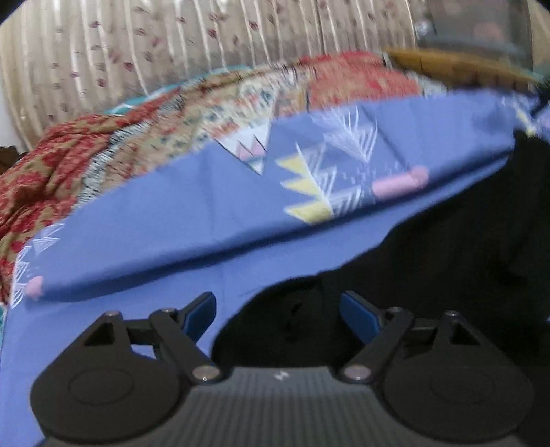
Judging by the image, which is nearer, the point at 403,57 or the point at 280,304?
the point at 280,304

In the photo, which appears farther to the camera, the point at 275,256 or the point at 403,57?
the point at 403,57

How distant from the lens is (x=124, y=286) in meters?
0.26

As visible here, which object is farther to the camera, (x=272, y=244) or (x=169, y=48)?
(x=169, y=48)

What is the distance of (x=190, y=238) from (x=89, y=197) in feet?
0.84

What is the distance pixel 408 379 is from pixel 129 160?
0.44 meters

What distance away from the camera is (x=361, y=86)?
33.6 cm

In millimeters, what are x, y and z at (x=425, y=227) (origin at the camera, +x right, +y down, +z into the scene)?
(133, -8, 212)

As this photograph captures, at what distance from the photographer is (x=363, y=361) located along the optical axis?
64 millimetres

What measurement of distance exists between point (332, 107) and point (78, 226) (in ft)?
1.39

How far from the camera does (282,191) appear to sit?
0.28 metres

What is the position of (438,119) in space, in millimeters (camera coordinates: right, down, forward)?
(230, -171, 297)

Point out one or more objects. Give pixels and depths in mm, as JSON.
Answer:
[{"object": "black pants", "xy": [430, 275], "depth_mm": 179}, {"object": "blue patterned bedsheet", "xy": [172, 220], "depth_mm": 278}]

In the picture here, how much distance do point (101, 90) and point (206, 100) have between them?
0.70 metres

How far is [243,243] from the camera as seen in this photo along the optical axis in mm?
261

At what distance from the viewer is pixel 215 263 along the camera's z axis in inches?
10.37

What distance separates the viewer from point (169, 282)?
25.9 cm

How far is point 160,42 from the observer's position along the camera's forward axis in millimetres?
658
